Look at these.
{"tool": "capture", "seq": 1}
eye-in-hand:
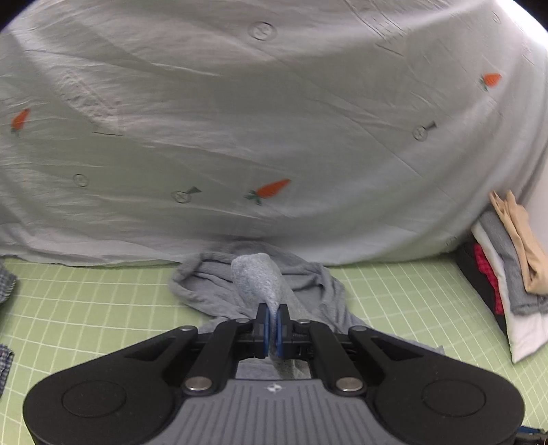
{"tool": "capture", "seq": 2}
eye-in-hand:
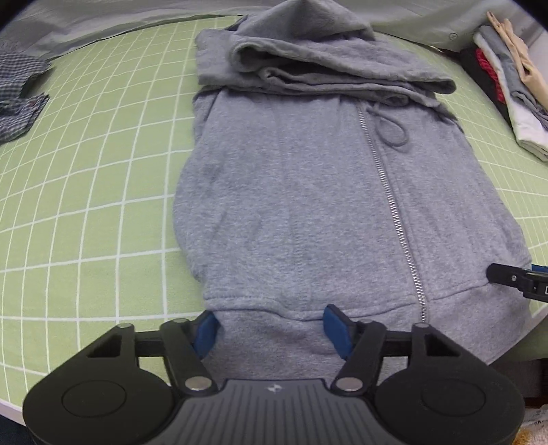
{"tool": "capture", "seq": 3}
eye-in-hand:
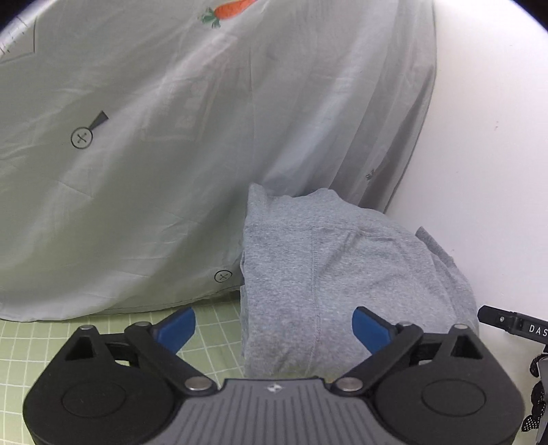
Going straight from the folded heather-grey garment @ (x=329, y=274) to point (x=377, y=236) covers 10.1 centimetres.
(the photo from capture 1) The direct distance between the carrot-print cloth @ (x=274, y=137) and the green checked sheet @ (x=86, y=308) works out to 40.1 centimetres.
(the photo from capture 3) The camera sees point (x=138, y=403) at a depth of 4.8 centimetres.
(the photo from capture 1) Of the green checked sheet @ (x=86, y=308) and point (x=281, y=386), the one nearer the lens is point (x=281, y=386).
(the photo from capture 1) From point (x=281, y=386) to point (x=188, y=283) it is 37.6 centimetres.
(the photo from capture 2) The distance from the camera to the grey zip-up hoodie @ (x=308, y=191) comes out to 19.1 centimetres.
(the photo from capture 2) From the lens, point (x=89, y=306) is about 15.2 centimetres away.
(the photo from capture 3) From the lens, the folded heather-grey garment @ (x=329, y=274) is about 25.5 centimetres away.
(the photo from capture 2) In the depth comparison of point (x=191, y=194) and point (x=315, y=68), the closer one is point (x=191, y=194).
